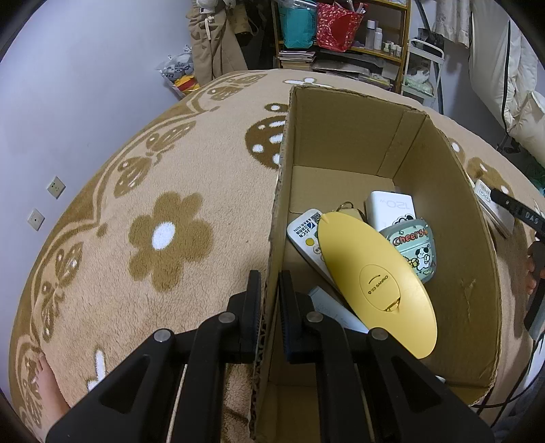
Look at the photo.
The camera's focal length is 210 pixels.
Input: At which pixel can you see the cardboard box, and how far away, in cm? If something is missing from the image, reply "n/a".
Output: 443,191, 13.6 centimetres
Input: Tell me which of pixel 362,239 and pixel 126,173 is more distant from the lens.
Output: pixel 126,173
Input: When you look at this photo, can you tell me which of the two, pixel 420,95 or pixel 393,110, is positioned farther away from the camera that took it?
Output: Pixel 420,95, I'd say.
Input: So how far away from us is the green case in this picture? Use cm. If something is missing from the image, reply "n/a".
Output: The depth is 13.8 centimetres.
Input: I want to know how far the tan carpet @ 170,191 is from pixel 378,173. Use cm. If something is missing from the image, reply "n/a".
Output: I get 26.8 centimetres.
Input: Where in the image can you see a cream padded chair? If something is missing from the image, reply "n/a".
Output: n/a
